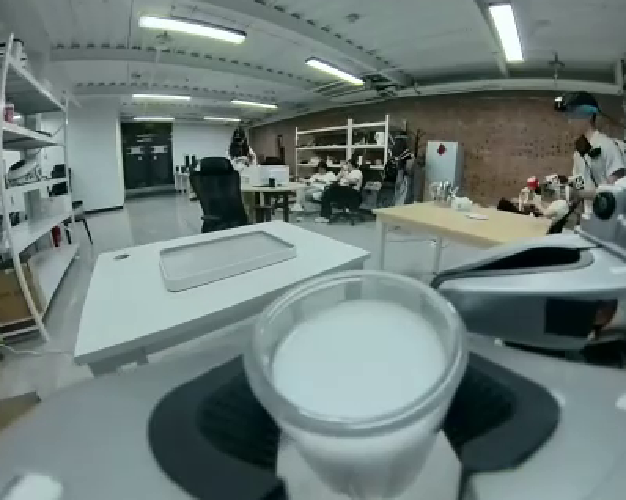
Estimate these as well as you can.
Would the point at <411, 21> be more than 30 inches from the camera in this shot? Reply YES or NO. YES.
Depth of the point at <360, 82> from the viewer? 2343 millimetres.
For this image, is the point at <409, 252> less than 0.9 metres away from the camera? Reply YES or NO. NO.
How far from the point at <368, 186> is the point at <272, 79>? 2041 millimetres.
